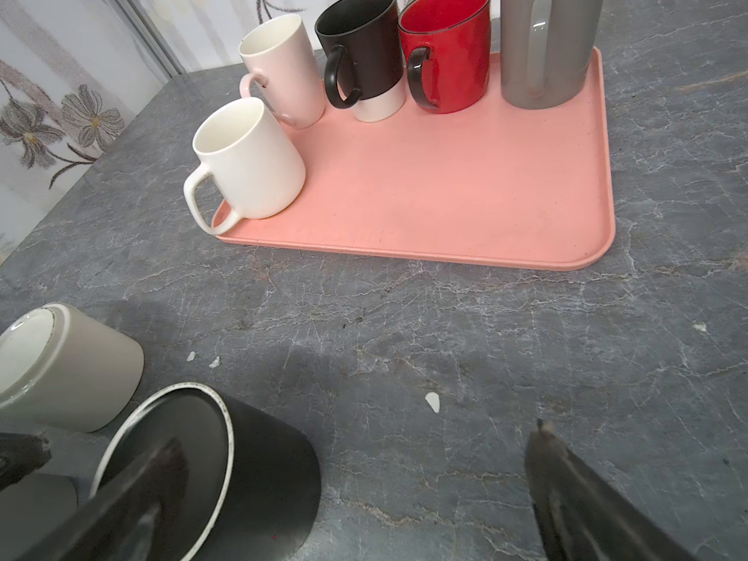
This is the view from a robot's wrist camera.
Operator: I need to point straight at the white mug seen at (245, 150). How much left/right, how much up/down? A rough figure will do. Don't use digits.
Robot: Ten centimetres left, three centimetres up
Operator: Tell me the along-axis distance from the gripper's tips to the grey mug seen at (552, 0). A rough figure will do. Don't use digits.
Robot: Twenty-five centimetres
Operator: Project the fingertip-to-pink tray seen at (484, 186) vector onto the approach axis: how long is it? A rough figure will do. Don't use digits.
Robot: Twenty-four centimetres
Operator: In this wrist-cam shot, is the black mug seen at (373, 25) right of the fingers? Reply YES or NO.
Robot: YES
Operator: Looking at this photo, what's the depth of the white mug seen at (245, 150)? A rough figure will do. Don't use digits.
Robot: Thirty-two centimetres
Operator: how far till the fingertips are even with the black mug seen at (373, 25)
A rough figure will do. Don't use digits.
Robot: Thirty-three centimetres
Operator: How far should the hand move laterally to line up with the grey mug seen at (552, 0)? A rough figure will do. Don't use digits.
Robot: Fifteen centimetres right
